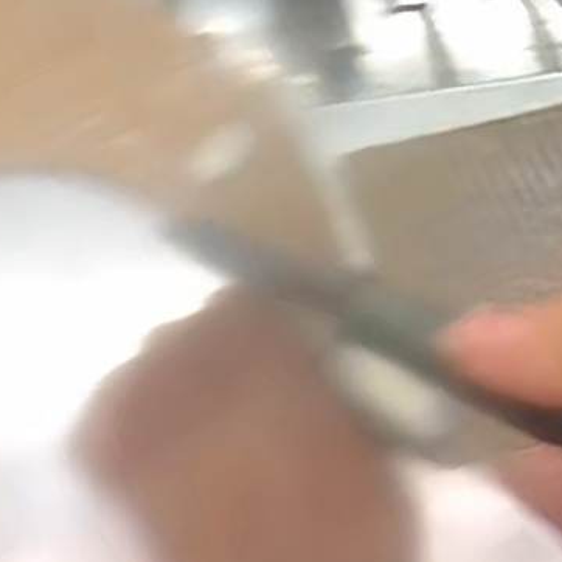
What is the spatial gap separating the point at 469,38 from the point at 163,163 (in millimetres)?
405

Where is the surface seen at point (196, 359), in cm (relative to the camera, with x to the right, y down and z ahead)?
(-2.1, 1.9, 24.4)

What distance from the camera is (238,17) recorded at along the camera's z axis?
22.75 inches

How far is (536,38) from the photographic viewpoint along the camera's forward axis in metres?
0.57

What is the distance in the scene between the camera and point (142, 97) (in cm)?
21.8

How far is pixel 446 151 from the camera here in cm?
47.5

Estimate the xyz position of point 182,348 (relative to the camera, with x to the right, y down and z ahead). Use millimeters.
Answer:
(-24, 17, 246)

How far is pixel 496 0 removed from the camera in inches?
23.40

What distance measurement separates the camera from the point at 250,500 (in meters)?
0.24

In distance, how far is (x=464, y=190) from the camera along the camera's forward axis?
47.3 centimetres

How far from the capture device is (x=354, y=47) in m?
0.56

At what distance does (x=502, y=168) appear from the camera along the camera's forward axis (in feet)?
1.58

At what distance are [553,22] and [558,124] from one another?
5.50 inches

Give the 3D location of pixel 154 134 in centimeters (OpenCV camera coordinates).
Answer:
(-2.8, -3.3, 21.8)
